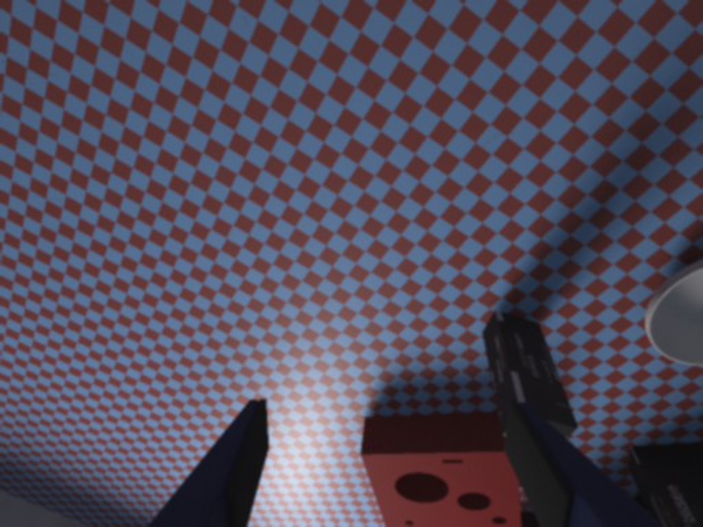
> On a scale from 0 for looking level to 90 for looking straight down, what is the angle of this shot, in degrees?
about 57°
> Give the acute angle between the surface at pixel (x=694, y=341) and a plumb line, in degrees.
about 54°
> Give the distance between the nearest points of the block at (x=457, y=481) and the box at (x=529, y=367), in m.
about 0.088 metres
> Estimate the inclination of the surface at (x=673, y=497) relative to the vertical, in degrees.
about 0°
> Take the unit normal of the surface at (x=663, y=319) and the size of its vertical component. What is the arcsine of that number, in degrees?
about 62°
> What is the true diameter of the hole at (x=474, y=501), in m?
about 0.033 metres
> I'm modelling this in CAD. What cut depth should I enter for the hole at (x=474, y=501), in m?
about 0.016 metres
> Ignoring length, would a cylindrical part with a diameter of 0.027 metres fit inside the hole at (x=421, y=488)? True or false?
true
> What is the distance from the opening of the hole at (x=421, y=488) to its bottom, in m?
about 0.022 metres
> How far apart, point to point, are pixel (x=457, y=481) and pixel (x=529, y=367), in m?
about 0.177 metres
